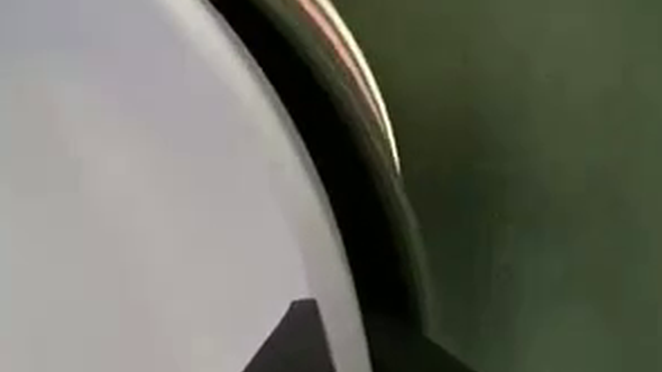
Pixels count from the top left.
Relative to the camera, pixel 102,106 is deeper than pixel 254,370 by 3.7 centimetres.
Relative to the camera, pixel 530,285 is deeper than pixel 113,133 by 12.1 centimetres.
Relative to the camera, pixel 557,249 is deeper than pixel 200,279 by 11.8 centimetres.
